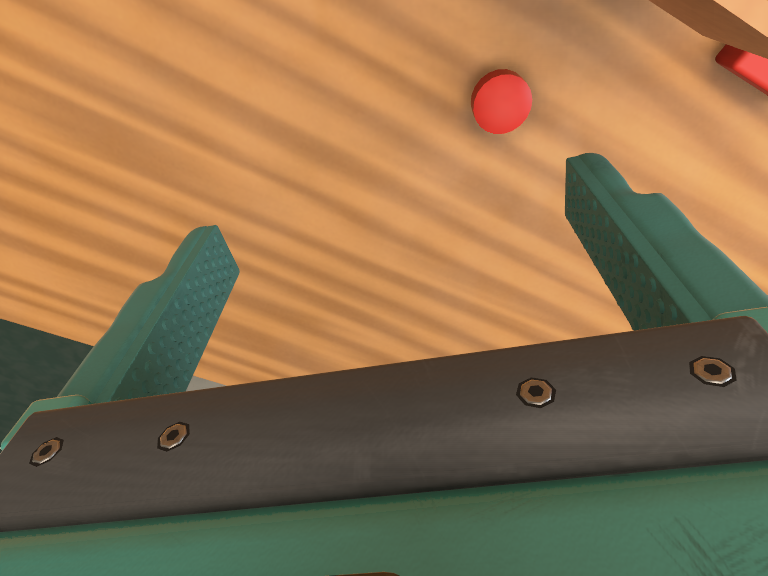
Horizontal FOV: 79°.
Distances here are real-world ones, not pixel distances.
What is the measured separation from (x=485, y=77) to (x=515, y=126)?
2.2 centimetres

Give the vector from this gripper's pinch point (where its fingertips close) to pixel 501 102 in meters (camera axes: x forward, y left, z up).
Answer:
(0.022, -0.042, 0.047)

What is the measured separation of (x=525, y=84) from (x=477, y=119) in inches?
0.81

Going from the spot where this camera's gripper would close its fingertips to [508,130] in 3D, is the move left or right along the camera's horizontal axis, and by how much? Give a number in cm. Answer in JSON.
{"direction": "right", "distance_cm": 4.7}

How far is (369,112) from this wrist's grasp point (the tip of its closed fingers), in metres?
0.06

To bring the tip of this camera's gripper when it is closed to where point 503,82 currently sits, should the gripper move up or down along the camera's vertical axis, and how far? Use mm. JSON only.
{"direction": "up", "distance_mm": 53}

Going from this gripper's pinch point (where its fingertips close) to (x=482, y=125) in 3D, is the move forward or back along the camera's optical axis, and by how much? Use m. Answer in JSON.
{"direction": "forward", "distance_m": 0.029}

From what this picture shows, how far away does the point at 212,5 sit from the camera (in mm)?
164

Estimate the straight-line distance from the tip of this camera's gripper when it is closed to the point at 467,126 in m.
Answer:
0.07

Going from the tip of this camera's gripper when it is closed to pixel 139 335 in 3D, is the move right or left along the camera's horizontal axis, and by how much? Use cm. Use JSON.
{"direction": "left", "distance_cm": 6.0}

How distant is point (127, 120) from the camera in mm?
190

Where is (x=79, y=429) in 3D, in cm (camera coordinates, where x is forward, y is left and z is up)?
(7.1, 4.7, -2.2)

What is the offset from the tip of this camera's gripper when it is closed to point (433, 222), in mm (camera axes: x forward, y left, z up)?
(65, -22, 8)

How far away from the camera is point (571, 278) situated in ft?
0.77

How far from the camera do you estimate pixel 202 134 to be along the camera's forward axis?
0.19m

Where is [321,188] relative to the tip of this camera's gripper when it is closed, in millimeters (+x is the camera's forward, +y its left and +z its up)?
(56, 29, 22)

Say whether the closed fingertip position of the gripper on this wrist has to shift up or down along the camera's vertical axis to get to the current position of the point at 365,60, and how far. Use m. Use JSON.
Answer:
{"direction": "up", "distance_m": 0.063}

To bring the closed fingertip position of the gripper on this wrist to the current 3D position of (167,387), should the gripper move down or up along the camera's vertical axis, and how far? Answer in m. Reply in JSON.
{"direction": "down", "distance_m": 0.047}

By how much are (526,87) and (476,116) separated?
0.066ft

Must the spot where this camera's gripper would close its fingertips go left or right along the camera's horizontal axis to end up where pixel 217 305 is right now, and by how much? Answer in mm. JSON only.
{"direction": "left", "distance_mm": 53}
